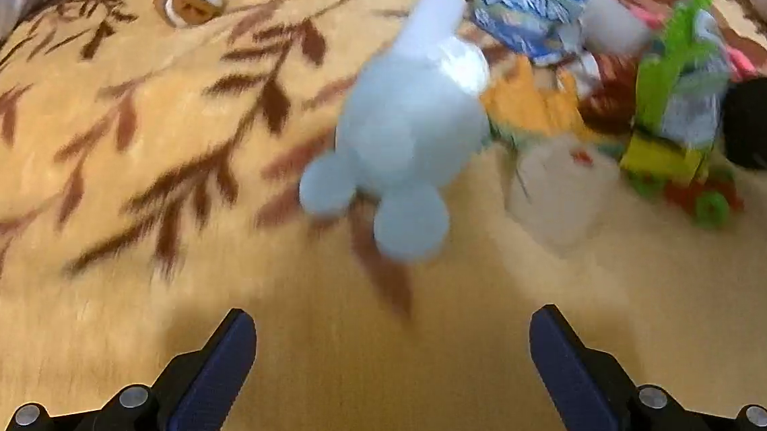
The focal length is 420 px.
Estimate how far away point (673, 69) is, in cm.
15.9
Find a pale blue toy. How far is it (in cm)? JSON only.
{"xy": [412, 121], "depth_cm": 16.0}
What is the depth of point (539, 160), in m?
0.165
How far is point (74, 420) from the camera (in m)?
0.061
